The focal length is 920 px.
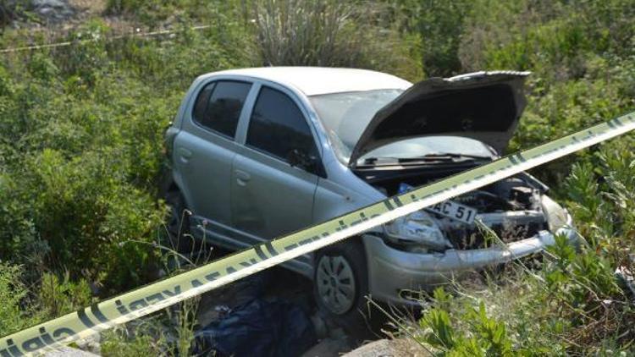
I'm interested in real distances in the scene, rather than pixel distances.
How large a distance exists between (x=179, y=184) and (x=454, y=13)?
7.41 metres

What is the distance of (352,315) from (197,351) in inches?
44.2

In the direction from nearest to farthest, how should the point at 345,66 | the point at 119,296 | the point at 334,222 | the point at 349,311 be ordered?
the point at 119,296
the point at 334,222
the point at 349,311
the point at 345,66

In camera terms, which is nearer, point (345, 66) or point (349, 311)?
point (349, 311)

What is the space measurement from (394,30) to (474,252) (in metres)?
7.12

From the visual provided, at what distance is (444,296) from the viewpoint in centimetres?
384

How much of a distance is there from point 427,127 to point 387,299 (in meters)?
1.43

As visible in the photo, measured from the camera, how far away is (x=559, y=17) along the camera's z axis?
13133 millimetres

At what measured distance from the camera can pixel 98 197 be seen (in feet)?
25.1

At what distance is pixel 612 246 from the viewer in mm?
4082

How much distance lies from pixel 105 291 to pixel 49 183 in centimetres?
102

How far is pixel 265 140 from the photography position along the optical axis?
7.35 metres

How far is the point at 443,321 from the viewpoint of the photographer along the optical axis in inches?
136

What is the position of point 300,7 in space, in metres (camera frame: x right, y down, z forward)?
(-0.21, -2.16, 11.64)

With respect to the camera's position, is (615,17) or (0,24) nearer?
(615,17)

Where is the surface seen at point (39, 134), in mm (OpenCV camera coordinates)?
(-2645, -415, 8789)

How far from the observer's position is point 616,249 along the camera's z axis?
4.09 m

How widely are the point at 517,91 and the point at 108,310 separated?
432 centimetres

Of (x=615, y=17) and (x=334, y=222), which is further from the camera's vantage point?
(x=615, y=17)

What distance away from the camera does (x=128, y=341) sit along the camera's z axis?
5562 mm

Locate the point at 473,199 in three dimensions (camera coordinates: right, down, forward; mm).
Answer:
(1113, 148, 6586)

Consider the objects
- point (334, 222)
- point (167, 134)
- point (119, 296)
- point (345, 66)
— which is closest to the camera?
point (119, 296)

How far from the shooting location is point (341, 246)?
21.1 feet
